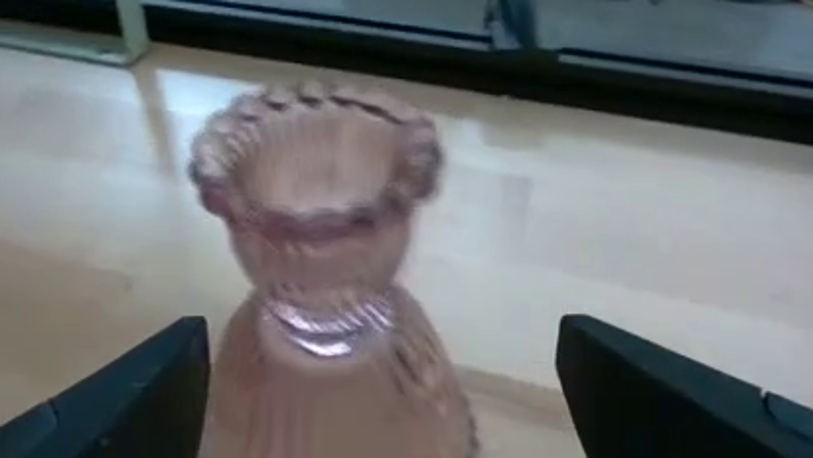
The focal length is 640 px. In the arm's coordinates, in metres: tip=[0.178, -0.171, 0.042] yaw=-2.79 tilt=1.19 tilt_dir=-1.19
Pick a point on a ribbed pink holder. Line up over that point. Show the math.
Ribbed pink holder: pixel (338, 445)
Going straight down, the gripper lands at: (400, 456)
Gap right in the picture: about -0.012 m
Gap up in the picture: about 0.001 m
Picture right, in the arm's axes = (cos(yaw), sin(yaw)) = (cos(-2.79), sin(-2.79)) = (-0.939, -0.344)
Picture up, in the arm's axes = (-sin(yaw), cos(yaw)) = (0.344, -0.939)
Move = gap right * picture right + gap up * picture up = -0.012 * (-0.939, -0.344) + 0.001 * (0.344, -0.939) = (0.012, 0.003) m
Target = tip + move = (0.178, -0.171) + (0.012, 0.003) = (0.190, -0.168) m
Length of the move = sqrt(0.012^2 + 0.003^2) = 0.012 m
Lined up before moving (within 0.02 m)? 0.012 < 0.02, so yes
